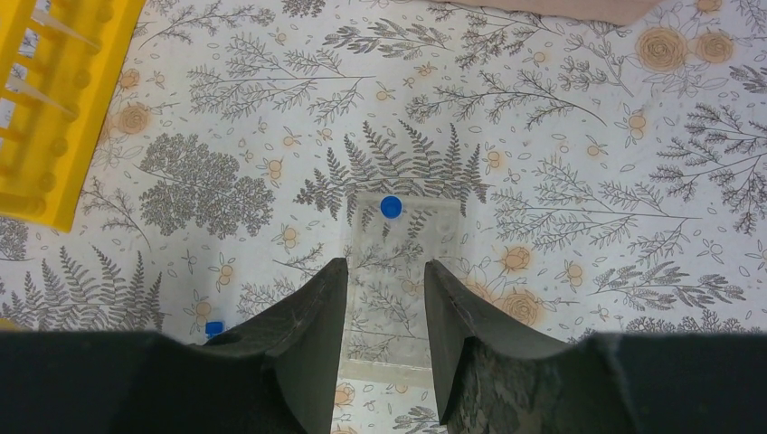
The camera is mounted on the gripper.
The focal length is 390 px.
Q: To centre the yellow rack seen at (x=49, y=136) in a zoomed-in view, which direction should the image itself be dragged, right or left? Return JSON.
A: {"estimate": "right"}
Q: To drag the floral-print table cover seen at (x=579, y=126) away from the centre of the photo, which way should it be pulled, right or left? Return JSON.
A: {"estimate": "right"}
